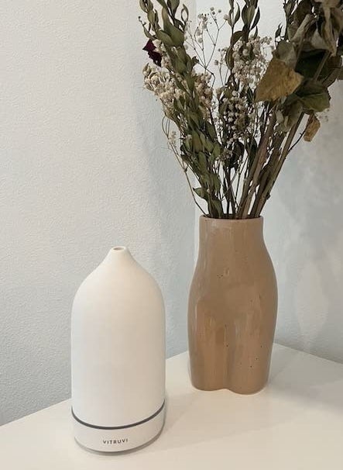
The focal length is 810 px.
[INFO] breadth of the tan ceramic vase at [231, 306]: 9.6 cm
[INFO] shallower of the tan ceramic vase at [231, 306] and the dried leaf at [277, 81]: the dried leaf
[INFO] camera depth of the diffuser base: 76.3 cm
[INFO] the white ceramic diffuser measured width: 8.8 cm
[INFO] the tan ceramic vase at [231, 306] end-to-end length: 18.3 cm
